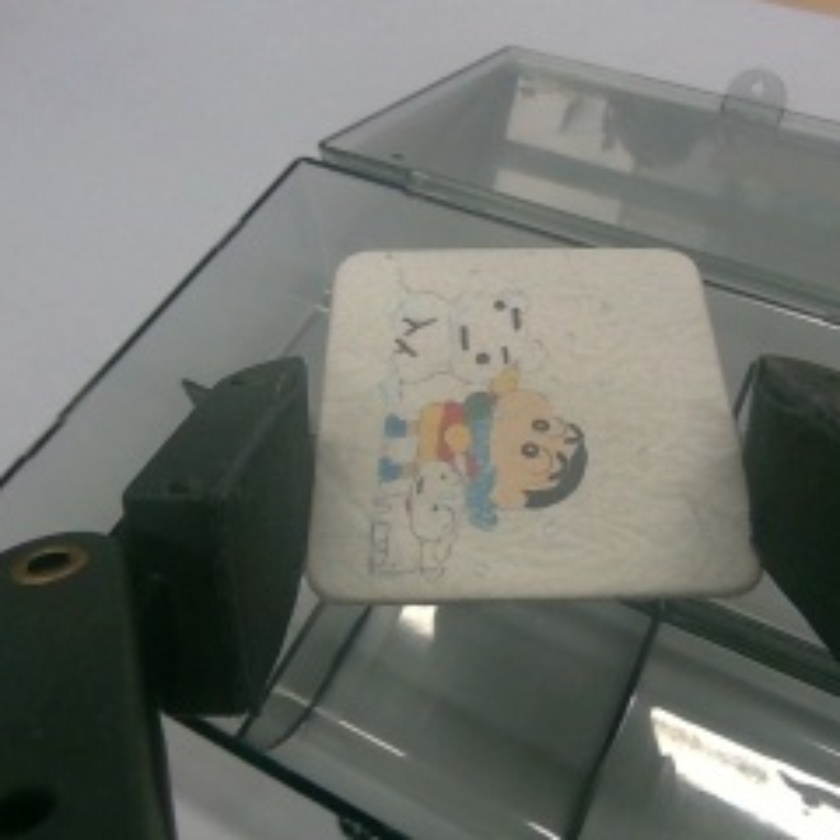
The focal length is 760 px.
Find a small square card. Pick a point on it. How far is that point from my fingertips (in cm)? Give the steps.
Where the fingertips would meet: pixel (535, 464), depth ≈ 11.2 cm
Small square card: pixel (530, 463), depth ≈ 9.2 cm
Ahead = object depth - fingertip depth = 9.2 - 11.2 = -2.0 cm
Right of the fingertips ≈ -0.2 cm
Down from the fingertips ≈ -0.1 cm
Straight-line distance = sqrt(ahead^2 + right^2 + down^2) = sqrt((-2.0)^2 + (-0.2)^2 + (-0.1)^2) = 2.0 cm
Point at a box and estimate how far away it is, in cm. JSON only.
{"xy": [586, 719], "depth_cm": 15.5}
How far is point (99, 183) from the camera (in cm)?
25.7
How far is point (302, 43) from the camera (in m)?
0.30
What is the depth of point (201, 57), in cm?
29.6
